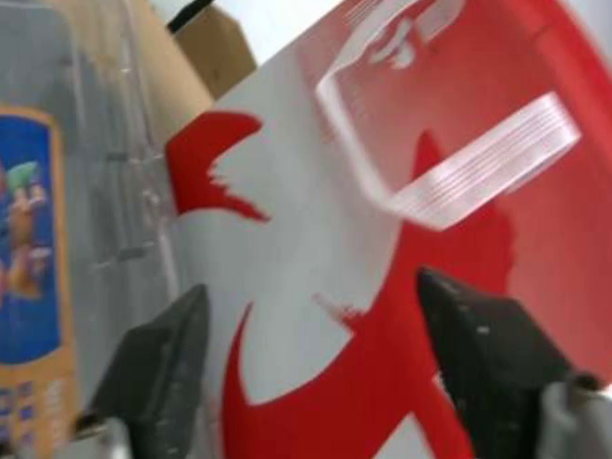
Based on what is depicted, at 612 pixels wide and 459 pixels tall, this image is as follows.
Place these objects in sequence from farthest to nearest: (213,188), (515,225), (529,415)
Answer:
(213,188) → (515,225) → (529,415)

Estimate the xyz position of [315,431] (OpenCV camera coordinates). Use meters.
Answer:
(0.005, 0.095, 0.272)

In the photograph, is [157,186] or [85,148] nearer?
[85,148]

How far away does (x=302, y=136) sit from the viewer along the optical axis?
1.102 ft

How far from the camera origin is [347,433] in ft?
0.871

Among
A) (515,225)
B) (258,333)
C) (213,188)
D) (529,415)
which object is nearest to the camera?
(529,415)

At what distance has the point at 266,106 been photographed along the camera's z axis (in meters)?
0.365

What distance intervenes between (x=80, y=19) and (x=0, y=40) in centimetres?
12.1

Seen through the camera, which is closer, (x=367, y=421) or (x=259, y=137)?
(x=367, y=421)

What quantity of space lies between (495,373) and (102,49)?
0.391 m

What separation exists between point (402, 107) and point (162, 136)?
24.5 centimetres

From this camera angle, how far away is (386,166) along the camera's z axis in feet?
0.954

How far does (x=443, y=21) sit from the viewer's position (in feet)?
0.982

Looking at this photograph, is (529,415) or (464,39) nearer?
(529,415)

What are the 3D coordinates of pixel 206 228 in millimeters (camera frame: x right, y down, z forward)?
(-80, 0, 355)

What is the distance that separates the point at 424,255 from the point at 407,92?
82mm

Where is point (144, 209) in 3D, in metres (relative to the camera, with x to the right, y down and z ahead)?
(-0.126, -0.011, 0.342)

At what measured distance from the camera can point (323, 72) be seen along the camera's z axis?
1.148 ft

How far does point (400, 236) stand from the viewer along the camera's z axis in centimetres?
27.8

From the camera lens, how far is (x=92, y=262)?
0.260m

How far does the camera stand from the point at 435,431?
24.9 cm

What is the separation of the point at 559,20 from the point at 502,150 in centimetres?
8.3
